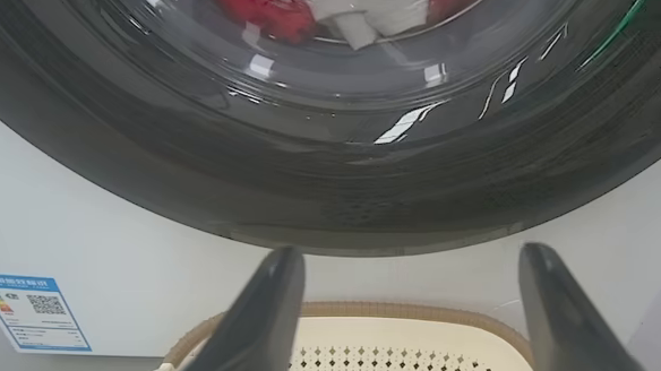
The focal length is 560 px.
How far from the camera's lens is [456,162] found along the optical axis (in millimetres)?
325

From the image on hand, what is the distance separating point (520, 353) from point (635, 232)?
13.1 cm

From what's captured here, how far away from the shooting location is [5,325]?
52.1 cm

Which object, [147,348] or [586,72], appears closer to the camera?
[586,72]

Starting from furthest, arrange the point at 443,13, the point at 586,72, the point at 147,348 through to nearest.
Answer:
the point at 147,348, the point at 443,13, the point at 586,72

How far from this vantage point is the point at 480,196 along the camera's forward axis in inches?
13.00

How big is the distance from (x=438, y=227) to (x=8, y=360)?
1.553ft

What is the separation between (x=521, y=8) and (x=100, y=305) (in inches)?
16.08

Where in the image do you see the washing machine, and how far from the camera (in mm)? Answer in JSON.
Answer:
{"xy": [71, 252], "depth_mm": 450}

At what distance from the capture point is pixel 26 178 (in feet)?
1.327

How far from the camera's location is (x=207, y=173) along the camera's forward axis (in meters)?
0.347

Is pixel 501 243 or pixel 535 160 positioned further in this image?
pixel 501 243

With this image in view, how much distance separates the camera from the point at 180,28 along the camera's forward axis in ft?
1.143

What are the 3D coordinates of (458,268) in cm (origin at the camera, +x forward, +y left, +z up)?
(43.6, -10.4, -6.8)

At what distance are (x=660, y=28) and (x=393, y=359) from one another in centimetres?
32.8

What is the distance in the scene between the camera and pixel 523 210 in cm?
32.9

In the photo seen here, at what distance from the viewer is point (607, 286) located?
17.35 inches

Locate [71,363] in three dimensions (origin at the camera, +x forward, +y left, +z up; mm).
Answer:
(575, 254, -178)
